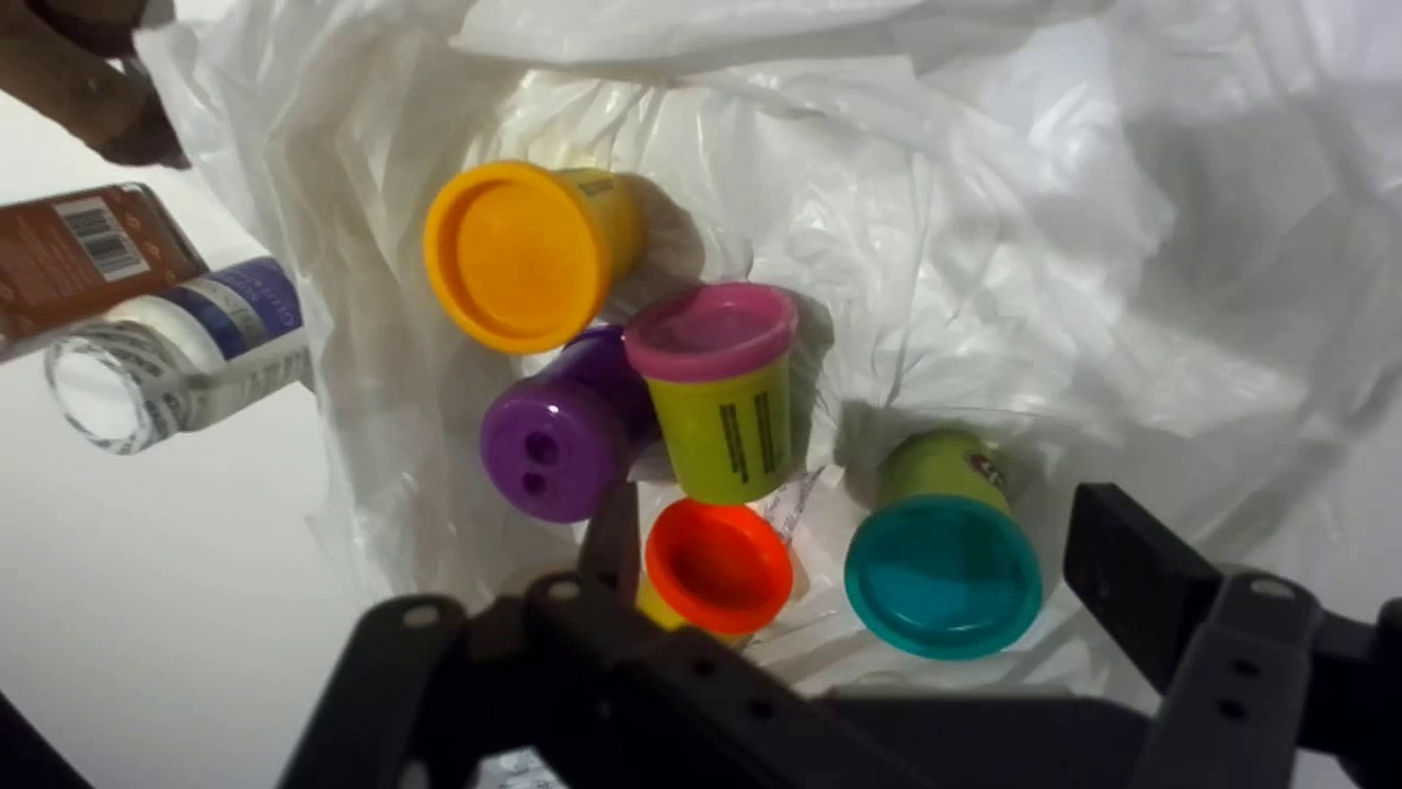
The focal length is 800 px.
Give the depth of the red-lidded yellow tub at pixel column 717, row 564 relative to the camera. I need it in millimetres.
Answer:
272 millimetres
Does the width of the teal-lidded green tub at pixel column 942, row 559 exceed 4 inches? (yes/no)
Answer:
no
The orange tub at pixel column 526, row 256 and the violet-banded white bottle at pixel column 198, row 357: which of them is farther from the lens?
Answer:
the violet-banded white bottle
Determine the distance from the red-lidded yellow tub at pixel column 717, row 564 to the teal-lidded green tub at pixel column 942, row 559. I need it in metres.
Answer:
0.083 metres
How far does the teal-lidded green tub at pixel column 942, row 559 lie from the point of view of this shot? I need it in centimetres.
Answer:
21.5 centimetres
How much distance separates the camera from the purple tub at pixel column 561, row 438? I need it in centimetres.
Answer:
23.0 centimetres
